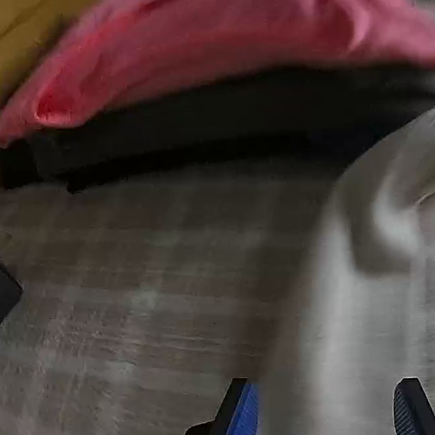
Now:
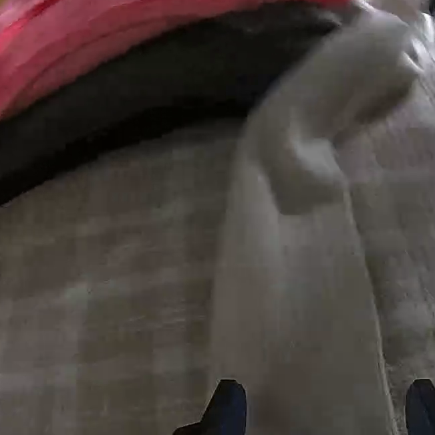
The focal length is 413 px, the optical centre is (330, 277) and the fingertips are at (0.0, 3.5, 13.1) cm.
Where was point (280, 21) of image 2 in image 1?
[389, 81]
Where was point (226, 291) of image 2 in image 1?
[286, 336]
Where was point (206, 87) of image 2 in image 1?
[305, 127]
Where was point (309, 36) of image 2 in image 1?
[416, 100]
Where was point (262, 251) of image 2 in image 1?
[328, 307]
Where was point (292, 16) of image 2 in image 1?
[402, 78]
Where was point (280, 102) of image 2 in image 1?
[376, 161]
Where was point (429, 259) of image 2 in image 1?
out of view
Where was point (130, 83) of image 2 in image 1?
[231, 108]
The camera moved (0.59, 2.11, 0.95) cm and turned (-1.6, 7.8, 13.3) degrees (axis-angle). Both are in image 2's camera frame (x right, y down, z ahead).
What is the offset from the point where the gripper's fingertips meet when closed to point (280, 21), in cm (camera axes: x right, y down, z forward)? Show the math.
Match in image 1: (389, 81)
Lens distortion: too large to triangulate
Depth by eye ≈ 18.6 cm
Right of the camera ≈ -2.6 cm
Down from the camera ≈ -13.5 cm
From the fingertips = (right, down, depth) − fingertips = (-2.6, -13.5, 18.6) − (0.0, 3.5, 13.1) = (-2.6, -17.0, 5.5) cm
Between the fingers? no
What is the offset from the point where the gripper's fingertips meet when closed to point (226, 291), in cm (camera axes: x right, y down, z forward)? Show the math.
Match in image 1: (286, 336)
Lens distortion: small
With the camera's turn undone = (286, 336) rotated by (1.6, -7.8, -13.3) degrees = (243, 341)
Parallax in y = 341 − 291 = 50 px
Pixels from centre = 341 − 277 = 64 px
Depth = (focal length × move down − pixels from centre × move ahead) / parallax = (413 × 2.11 − 64 × 0.95) / 50 = (871.43 − 60.8) / 50 = 810.63 / 50 = 16.2 cm
Right of the camera = (x − centre x) × depth / focal length = (226 − 330) × 16.2 / 413 = -4.1 cm
Down from the camera = (y − centre y) × depth / focal length = (291 − 277) × 16.2 / 413 = 0.5 cm
From the fingertips = (right, down, depth) − fingertips = (-4.1, 0.5, 16.2) − (0.0, 3.5, 13.1) = (-4.1, -3.0, 3.1) cm
Between the fingers? no
